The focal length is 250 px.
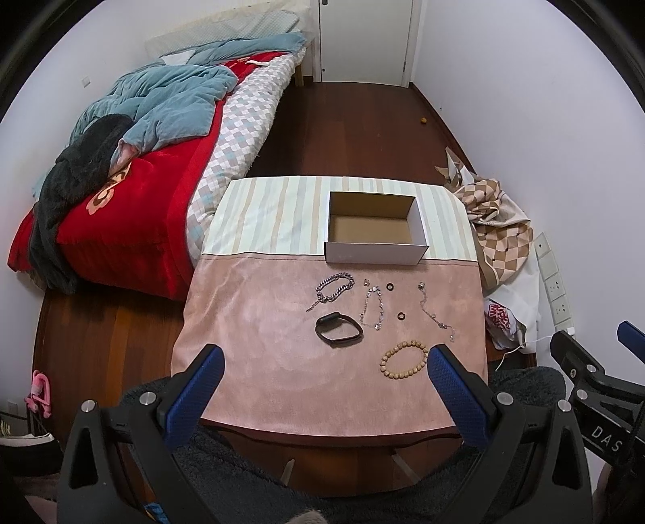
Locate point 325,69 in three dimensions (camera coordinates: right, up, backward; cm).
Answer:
(1.0, 188.7, -170.8)

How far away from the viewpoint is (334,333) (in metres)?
0.400

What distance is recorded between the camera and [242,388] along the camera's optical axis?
355mm

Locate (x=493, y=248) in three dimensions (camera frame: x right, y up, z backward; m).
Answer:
(0.624, 0.091, -0.757)

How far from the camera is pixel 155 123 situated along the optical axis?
1.826 feet

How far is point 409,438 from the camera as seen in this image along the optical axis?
0.320m

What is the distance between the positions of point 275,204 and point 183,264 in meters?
0.264

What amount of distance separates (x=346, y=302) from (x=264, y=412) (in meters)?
0.231

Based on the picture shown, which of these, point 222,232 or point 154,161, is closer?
point 222,232

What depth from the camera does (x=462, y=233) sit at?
48.6 centimetres

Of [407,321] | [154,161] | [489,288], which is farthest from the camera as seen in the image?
[489,288]

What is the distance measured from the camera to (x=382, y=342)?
15.40 inches

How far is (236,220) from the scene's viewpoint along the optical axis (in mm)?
503

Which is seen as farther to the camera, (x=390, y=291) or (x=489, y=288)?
(x=489, y=288)

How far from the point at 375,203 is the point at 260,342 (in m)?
0.337

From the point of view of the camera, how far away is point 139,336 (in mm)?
792

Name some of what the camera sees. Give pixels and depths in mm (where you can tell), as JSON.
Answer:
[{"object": "crystal bracelet", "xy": [372, 309]}, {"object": "black band", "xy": [338, 330]}, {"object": "wooden bead bracelet", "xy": [404, 360]}, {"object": "silver chain bracelet", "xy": [333, 289]}, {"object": "tabletop", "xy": [249, 322], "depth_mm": 407}, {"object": "thin charm chain", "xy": [442, 326]}]

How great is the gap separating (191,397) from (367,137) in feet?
5.233
